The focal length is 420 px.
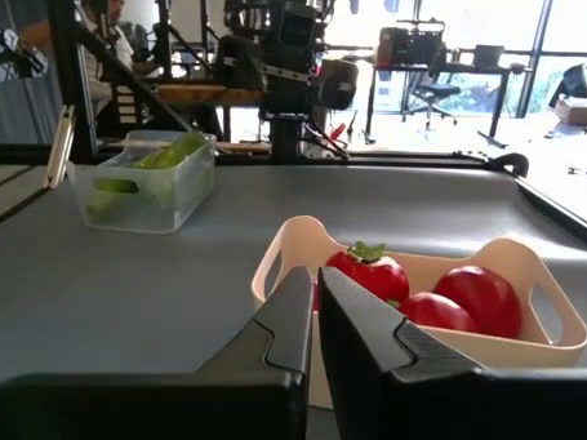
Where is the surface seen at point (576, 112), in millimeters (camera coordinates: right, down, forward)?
(2477, -939, 3691)

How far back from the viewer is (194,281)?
39.2cm

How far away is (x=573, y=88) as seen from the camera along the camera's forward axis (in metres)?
3.662

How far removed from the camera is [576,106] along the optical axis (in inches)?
144.50

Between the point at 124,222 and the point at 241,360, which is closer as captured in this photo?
the point at 241,360

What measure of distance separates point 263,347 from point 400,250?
16.29 inches

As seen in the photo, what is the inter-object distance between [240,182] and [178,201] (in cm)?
15.8

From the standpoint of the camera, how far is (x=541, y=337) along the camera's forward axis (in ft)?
0.868

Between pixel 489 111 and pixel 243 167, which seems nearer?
pixel 243 167

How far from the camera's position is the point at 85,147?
2.398 feet

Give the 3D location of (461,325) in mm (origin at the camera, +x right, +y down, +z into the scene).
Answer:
(103, 65, 257)

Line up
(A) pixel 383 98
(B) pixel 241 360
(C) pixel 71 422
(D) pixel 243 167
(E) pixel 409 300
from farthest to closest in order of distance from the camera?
(A) pixel 383 98 → (D) pixel 243 167 → (E) pixel 409 300 → (B) pixel 241 360 → (C) pixel 71 422

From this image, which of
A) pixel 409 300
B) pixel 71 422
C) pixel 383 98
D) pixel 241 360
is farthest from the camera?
pixel 383 98

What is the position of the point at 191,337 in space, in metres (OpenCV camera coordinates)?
(-0.080, 0.092, 0.324)

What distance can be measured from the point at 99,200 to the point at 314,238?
28.5 cm

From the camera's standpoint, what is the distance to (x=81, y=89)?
0.714 metres

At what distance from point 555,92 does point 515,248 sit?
413.0 cm

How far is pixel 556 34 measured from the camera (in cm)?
350.4

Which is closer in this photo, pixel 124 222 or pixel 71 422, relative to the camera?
pixel 71 422

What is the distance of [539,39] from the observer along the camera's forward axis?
3.508 m

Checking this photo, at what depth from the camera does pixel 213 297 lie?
372 mm

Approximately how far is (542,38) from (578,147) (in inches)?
38.52

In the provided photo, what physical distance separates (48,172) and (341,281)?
2.200ft
